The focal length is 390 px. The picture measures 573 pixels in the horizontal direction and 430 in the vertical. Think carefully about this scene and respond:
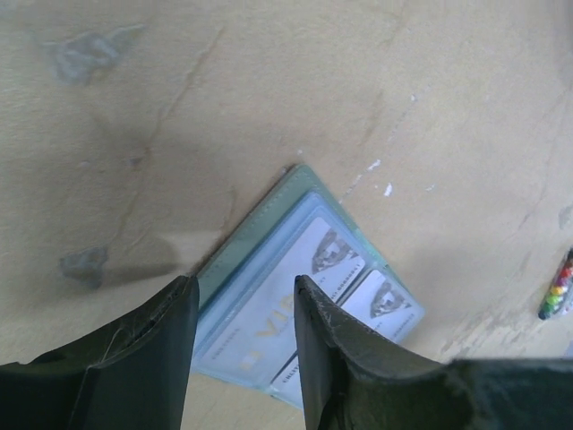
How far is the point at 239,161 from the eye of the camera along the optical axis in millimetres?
149

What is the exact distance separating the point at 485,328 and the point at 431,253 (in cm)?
18.4

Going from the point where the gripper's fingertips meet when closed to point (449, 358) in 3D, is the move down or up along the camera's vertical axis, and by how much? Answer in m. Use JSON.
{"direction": "down", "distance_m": 0.111}

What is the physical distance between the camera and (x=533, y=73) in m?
0.241

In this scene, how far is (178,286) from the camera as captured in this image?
0.405 feet

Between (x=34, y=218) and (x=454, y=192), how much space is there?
226 mm

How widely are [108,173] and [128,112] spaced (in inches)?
0.82

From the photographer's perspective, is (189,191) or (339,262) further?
(339,262)

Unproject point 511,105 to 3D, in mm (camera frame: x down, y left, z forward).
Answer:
(-67, -137, 242)

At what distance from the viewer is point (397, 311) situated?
0.261 meters

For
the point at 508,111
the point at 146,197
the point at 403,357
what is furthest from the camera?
the point at 508,111

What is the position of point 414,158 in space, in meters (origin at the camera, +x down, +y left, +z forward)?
(-0.030, -0.068, 0.210)

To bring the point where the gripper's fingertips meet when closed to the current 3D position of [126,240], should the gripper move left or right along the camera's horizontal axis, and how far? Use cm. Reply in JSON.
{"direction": "left", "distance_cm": 4.2}

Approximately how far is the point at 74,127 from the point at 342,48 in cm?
10.4

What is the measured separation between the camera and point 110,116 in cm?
11.6

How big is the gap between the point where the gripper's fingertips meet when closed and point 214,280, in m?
0.024

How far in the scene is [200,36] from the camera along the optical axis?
121 millimetres

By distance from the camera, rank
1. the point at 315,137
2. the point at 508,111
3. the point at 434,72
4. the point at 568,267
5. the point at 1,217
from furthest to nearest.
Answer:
the point at 568,267 > the point at 508,111 > the point at 434,72 > the point at 315,137 > the point at 1,217

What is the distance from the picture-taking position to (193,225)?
14.9cm

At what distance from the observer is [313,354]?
0.327ft

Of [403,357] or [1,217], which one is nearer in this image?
[403,357]

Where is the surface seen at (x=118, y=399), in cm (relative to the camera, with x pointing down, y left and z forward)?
(3.3, 3.0, 6.5)

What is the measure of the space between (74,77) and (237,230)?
0.271 feet

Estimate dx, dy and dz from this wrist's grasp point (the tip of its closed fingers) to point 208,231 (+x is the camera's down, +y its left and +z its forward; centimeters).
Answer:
(-2.0, 1.6, 0.7)

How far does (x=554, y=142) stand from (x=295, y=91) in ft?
0.806

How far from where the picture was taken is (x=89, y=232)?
12.7 cm

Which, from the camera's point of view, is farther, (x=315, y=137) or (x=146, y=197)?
(x=315, y=137)
